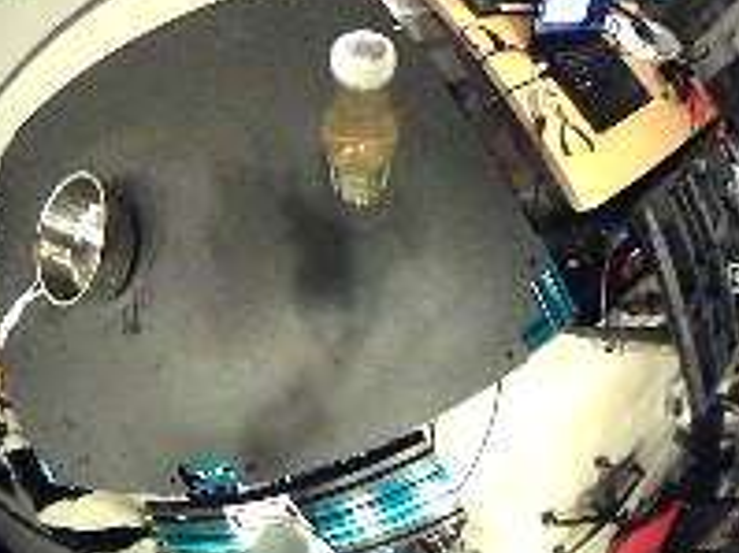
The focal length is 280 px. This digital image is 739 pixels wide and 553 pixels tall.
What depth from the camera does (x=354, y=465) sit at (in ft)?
1.412

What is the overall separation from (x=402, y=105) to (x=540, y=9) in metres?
0.376

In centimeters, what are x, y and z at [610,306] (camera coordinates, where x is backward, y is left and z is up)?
(-100.2, -103.6, -18.8)

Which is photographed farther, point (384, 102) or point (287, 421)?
point (287, 421)

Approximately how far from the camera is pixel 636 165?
40.7 centimetres

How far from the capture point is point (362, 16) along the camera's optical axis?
15.67 inches

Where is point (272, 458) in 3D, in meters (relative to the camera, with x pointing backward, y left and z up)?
(-0.326, 0.120, -0.234)

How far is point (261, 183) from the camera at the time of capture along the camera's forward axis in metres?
0.362

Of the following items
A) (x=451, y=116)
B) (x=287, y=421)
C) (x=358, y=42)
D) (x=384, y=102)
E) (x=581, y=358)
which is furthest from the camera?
(x=581, y=358)

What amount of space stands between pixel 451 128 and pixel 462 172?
7.6 cm

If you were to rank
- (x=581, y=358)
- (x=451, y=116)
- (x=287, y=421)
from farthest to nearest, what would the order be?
(x=581, y=358)
(x=451, y=116)
(x=287, y=421)

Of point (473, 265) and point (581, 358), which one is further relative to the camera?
point (581, 358)

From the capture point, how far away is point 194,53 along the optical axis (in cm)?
38.5

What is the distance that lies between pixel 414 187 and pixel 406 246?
83 mm

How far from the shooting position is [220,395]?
33.1 cm

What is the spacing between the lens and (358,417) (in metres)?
0.335

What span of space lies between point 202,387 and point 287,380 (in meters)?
0.116

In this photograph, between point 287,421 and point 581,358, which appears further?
point 581,358

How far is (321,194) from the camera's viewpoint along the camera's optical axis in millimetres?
362

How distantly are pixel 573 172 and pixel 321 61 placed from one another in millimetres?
481

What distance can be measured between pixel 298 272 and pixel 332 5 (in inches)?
21.19

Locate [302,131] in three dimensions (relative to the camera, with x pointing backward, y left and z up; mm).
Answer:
(-370, 101, 206)

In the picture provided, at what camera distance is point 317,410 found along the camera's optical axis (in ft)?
1.098
